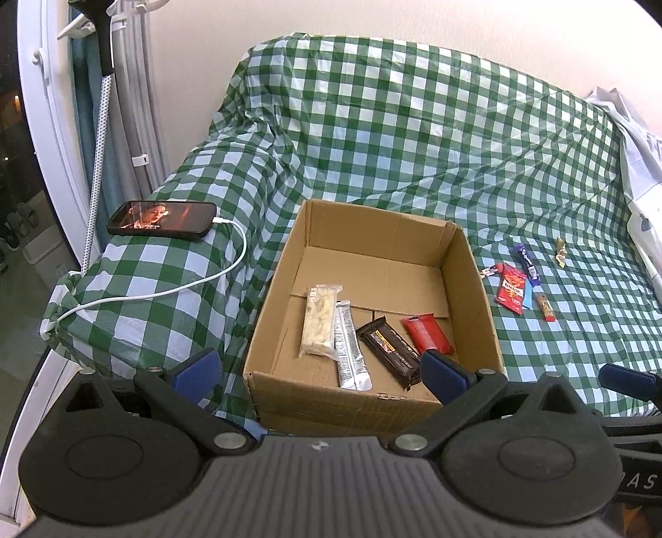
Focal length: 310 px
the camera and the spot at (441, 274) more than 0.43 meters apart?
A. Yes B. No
A.
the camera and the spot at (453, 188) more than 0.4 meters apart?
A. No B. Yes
B.
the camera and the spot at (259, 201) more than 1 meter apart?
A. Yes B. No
B.
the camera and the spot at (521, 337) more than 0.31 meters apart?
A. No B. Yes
B.
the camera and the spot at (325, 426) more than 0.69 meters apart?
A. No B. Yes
A.
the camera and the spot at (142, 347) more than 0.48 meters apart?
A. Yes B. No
B.
